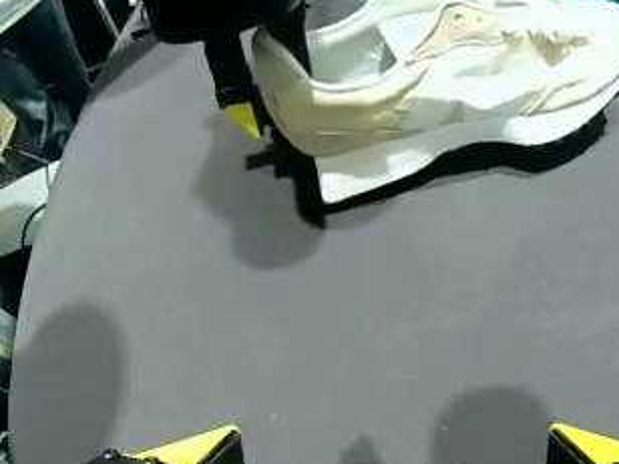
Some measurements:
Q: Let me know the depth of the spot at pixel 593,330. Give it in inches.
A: 8.4 in
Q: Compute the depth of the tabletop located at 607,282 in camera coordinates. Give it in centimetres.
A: 22.6 cm
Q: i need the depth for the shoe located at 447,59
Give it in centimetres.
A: 23.8 cm
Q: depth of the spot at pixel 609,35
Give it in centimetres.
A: 23.4 cm
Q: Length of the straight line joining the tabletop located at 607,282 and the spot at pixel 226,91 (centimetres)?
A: 27.8 cm
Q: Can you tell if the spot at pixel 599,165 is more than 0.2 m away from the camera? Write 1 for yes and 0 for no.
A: 1
